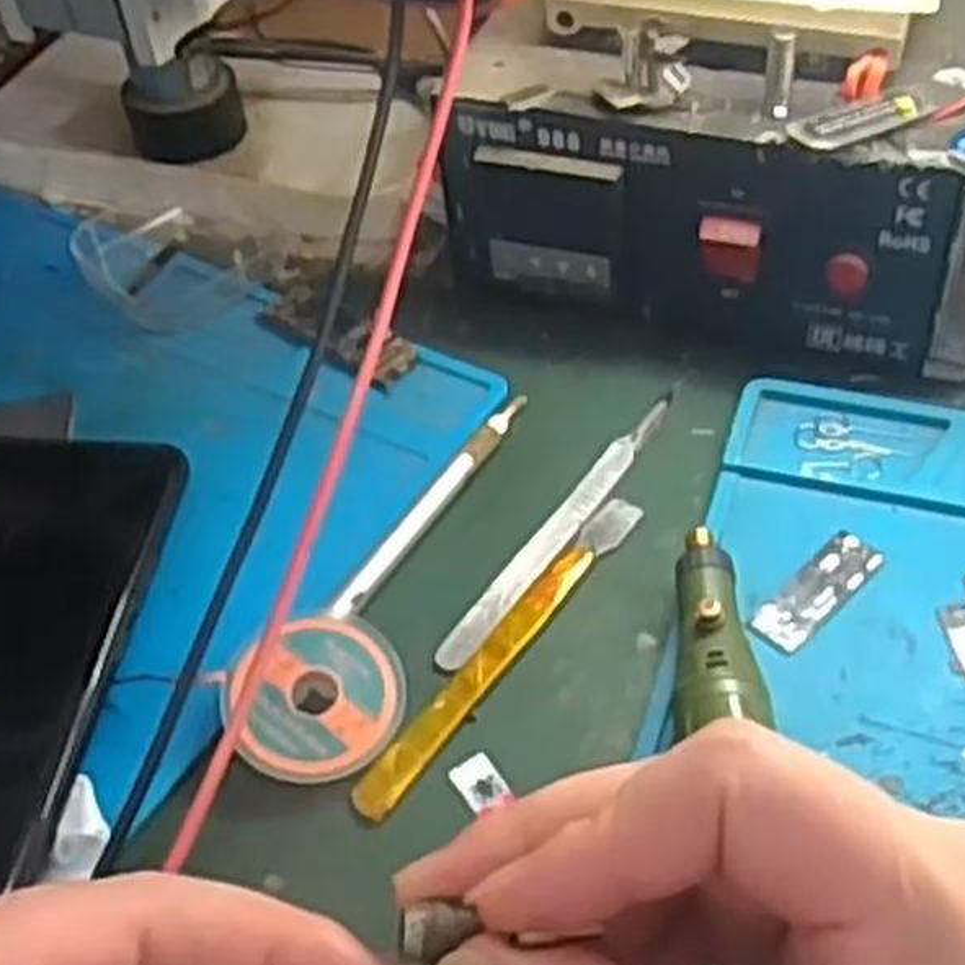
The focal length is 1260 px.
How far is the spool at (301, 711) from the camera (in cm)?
32.5
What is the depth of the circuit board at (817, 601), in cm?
34.8
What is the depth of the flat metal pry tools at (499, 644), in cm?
34.3
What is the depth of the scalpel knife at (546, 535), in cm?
37.3
